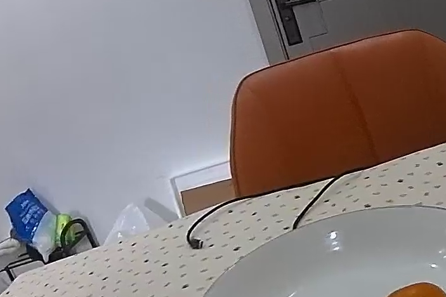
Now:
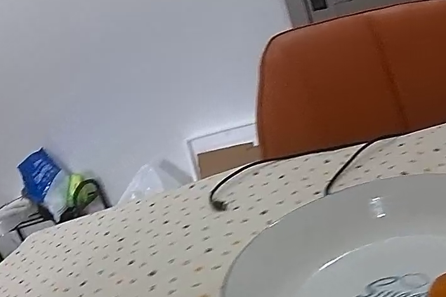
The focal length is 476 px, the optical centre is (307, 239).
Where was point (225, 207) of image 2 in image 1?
[201, 245]
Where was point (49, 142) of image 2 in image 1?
[35, 183]
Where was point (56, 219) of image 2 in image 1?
[44, 260]
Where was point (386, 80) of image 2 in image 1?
[354, 114]
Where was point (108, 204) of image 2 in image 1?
[95, 243]
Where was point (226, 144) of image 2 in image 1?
[209, 181]
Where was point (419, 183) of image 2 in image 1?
[375, 216]
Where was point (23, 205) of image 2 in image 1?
[12, 246]
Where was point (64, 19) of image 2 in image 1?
[46, 61]
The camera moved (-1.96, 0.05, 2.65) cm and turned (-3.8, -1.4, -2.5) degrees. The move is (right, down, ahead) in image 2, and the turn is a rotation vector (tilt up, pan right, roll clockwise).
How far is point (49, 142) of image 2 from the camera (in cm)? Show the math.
Match in image 1: (35, 183)
Lens distortion: too large to triangulate
Depth by eye ≈ 193.8 cm
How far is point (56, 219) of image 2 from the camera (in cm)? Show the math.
Match in image 1: (44, 260)
Lens distortion: too large to triangulate
Depth by eye ≈ 184.2 cm
